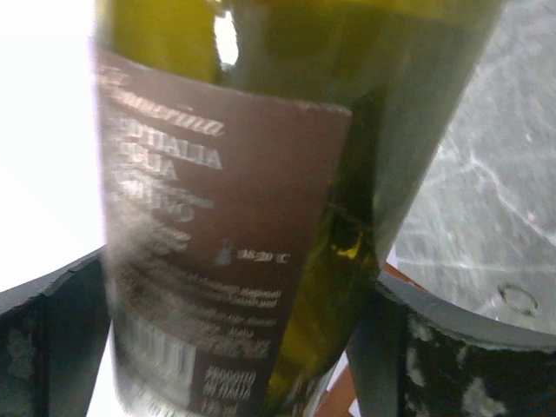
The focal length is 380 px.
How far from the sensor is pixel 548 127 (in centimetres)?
36.9

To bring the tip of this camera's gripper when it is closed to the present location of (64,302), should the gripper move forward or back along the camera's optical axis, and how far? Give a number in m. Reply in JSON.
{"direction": "back", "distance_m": 0.051}

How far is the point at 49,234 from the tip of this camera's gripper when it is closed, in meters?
0.503

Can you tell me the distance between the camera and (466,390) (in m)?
0.068

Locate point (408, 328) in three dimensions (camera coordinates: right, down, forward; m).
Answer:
(0.030, 0.028, 0.090)

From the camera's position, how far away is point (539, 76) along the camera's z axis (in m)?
0.382

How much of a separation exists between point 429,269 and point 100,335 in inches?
19.23

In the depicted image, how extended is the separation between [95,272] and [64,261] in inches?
19.70

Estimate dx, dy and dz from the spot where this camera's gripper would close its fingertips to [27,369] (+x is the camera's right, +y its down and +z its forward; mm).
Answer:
(-36, 18, -69)

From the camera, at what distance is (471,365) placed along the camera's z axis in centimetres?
6.7

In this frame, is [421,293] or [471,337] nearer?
[471,337]

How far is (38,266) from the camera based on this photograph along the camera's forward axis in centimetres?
52.3

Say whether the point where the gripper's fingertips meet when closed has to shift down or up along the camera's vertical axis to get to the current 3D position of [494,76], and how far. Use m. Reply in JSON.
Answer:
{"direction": "up", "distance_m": 0.165}

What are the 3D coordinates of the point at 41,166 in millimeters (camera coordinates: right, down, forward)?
(-346, -62, 515)

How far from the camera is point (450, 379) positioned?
7.3 centimetres

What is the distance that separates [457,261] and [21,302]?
48.5cm

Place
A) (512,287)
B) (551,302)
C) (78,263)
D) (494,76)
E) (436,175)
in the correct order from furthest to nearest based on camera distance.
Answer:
1. (436,175)
2. (494,76)
3. (512,287)
4. (551,302)
5. (78,263)

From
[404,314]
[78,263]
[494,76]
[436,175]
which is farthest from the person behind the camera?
[436,175]

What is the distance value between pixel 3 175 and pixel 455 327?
1.967 ft

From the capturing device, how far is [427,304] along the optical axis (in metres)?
0.095

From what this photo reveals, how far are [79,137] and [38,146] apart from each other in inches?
2.25

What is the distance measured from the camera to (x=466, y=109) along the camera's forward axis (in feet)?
1.570

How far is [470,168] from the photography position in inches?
18.37

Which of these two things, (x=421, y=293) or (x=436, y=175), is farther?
(x=436, y=175)

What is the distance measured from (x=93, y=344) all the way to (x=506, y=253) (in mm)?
411

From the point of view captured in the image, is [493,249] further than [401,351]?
Yes

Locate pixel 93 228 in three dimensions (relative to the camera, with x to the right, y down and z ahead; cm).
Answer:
(-28.7, 3.1, 55.6)
